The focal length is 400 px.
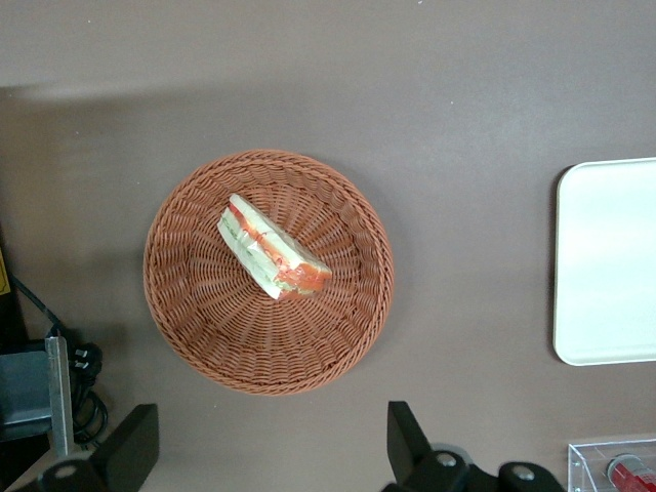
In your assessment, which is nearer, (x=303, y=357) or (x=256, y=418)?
(x=303, y=357)

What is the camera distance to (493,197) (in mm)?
498

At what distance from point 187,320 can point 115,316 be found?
11.3 centimetres

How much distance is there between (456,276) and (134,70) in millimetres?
473

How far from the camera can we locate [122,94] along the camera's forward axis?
48.1 cm

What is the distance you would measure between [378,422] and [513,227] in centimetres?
31.9

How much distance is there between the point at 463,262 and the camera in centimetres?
51.2

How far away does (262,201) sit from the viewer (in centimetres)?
48.4

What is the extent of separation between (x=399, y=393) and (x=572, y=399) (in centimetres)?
23.8

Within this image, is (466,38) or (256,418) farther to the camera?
(256,418)

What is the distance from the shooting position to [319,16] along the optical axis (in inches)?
18.29

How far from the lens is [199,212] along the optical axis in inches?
18.98

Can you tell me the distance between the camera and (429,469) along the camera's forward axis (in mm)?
100

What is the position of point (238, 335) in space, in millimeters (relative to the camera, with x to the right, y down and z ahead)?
(-121, 110, 517)

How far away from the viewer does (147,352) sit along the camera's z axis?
0.535 m

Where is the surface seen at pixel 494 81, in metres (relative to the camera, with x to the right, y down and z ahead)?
(0.197, -0.204, 0.475)

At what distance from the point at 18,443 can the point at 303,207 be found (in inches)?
18.80

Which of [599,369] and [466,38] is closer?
[466,38]

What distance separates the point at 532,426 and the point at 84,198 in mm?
672

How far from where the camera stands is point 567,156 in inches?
19.25

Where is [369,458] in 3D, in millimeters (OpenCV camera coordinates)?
(54, 293, 559)
